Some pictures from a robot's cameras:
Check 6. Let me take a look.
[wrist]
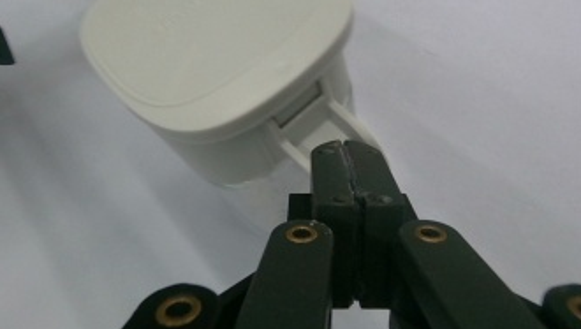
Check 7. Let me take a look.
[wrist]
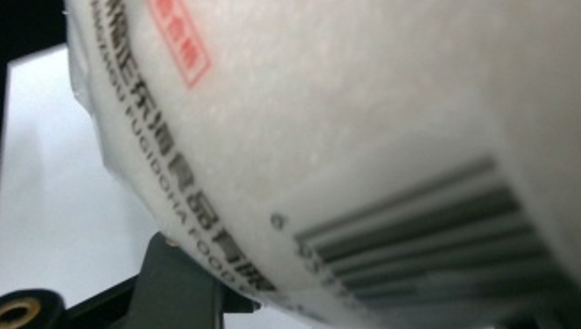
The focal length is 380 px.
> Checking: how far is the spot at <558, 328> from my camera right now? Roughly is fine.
0.06 metres.
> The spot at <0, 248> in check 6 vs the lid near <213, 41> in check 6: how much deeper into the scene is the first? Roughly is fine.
0.12 metres.
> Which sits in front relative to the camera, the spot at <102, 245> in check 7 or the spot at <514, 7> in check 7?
The spot at <514, 7> in check 7.
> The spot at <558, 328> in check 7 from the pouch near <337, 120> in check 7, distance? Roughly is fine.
0.05 metres.
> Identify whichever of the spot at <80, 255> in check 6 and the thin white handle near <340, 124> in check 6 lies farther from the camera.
The spot at <80, 255> in check 6.
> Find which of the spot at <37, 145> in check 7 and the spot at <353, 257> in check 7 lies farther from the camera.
The spot at <37, 145> in check 7.
